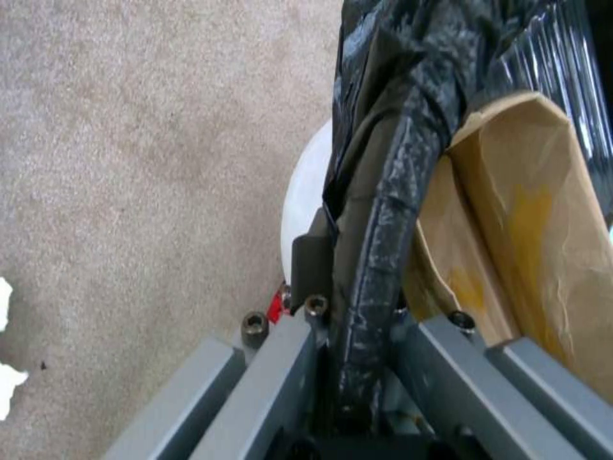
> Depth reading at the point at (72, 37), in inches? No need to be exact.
15 in
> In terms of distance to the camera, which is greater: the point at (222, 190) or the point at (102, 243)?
the point at (222, 190)
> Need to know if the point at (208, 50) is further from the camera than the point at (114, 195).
yes
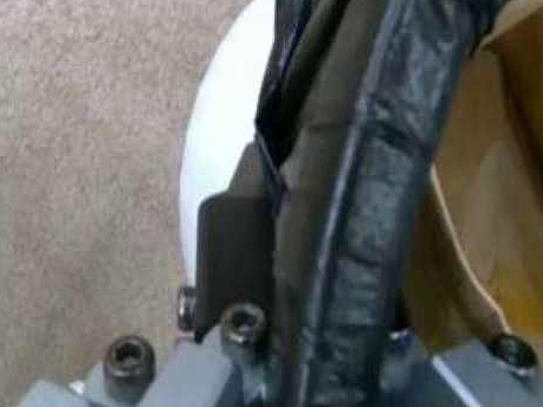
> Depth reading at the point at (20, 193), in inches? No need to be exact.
17 in
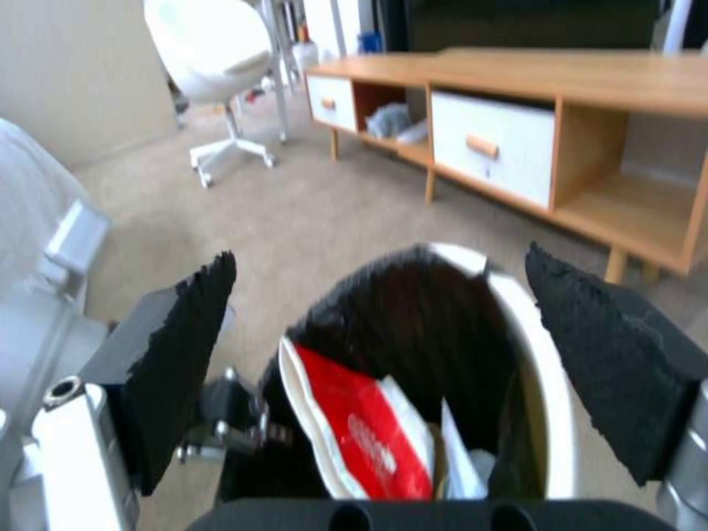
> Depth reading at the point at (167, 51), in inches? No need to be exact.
74 in
